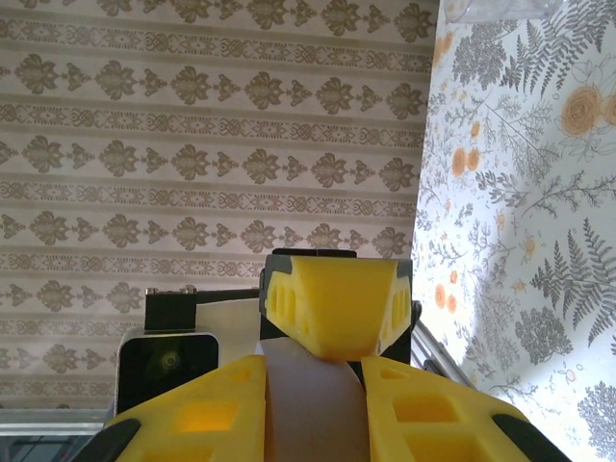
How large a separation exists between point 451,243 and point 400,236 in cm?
24.1

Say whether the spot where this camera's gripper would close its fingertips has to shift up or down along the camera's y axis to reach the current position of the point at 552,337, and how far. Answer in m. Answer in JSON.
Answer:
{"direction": "down", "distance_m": 0.061}

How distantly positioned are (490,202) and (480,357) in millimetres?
188

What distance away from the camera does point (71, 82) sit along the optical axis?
0.680 m

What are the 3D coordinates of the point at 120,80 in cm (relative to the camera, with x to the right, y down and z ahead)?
(-35.0, -27.7, 68.5)

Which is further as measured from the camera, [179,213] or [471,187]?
[179,213]

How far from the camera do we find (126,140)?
2.320 feet

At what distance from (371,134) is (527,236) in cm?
42.4

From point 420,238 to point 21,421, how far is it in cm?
89.9

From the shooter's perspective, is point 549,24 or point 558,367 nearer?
point 558,367

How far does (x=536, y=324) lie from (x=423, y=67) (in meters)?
0.542

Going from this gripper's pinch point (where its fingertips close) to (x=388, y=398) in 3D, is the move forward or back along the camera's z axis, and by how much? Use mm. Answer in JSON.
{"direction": "back", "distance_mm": 24}

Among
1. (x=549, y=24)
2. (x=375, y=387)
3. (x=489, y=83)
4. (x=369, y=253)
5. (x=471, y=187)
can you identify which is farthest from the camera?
(x=369, y=253)

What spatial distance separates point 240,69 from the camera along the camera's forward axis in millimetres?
698

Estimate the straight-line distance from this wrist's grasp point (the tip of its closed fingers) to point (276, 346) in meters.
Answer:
0.013

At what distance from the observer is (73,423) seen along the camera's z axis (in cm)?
79.0

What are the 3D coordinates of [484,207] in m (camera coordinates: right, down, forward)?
(0.214, -0.029, 0.460)

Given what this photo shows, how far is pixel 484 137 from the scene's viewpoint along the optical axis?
466 mm

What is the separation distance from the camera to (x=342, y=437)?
75 mm

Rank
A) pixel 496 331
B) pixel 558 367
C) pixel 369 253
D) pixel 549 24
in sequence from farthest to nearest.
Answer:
pixel 369 253 > pixel 496 331 > pixel 549 24 > pixel 558 367

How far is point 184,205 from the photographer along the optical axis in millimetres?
741

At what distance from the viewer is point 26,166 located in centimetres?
70.3

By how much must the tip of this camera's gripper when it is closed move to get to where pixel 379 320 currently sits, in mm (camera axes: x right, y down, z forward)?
(16, -13, 1)

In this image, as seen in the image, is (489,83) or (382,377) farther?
(489,83)

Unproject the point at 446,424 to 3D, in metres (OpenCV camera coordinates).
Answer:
(0.022, 0.032, 0.061)

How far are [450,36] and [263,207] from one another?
43.9cm

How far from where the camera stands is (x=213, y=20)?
677mm
